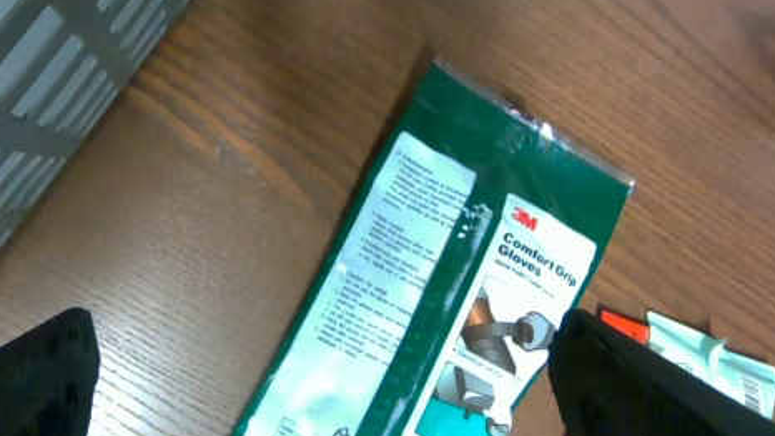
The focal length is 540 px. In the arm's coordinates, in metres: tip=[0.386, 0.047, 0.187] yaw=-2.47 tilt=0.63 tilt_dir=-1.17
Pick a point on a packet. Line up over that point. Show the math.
Packet: pixel (473, 237)
Spot straight below the gripper: (251, 264)
Offset right in the picture ≈ 0.116 m
Offset up in the picture ≈ 0.015 m
Picture right, in the arm's axes = (cos(yaw), sin(yaw)) = (cos(-2.47), sin(-2.47)) = (-0.783, -0.622)
Picture up, in the arm's axes = (-sin(yaw), cos(yaw)) = (0.622, -0.783)
Move = offset right × picture right + offset up × picture up = 0.116 × (-0.783, -0.622) + 0.015 × (0.622, -0.783) = (-0.081, -0.084) m
Target = tip + move = (0.386, 0.047) + (-0.081, -0.084) = (0.305, -0.037) m
Distance to move = √((-0.081)² + (-0.084)²) = 0.117 m
Lined up before the move (within 0.02 m)? 0.117 ≥ 0.02, so no
